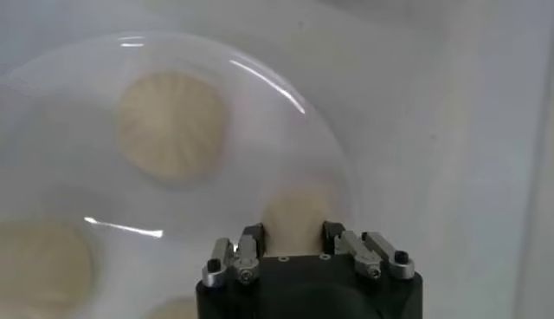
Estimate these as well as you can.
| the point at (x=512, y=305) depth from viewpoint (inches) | 13.4 |
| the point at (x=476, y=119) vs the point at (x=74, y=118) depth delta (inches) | 5.1 |
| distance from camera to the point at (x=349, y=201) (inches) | 10.8 |
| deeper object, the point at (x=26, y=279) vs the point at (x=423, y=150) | point at (x=423, y=150) |
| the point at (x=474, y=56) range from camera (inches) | 13.7 |
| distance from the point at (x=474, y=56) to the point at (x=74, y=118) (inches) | 16.9 |
